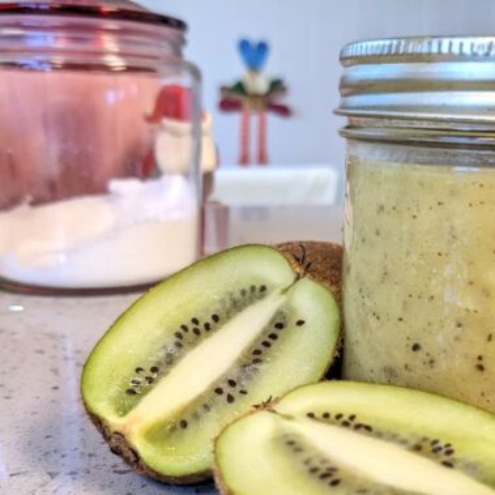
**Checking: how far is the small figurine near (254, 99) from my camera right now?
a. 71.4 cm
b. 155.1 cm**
b.

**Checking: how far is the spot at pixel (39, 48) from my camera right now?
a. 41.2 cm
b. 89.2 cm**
a.

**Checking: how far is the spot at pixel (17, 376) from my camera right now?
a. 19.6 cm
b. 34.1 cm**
b.

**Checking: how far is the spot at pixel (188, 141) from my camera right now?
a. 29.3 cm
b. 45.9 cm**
b.

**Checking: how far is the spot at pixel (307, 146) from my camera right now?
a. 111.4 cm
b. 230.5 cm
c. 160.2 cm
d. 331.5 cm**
c.

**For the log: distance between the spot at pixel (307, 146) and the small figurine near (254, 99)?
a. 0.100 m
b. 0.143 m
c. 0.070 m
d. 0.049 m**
a.

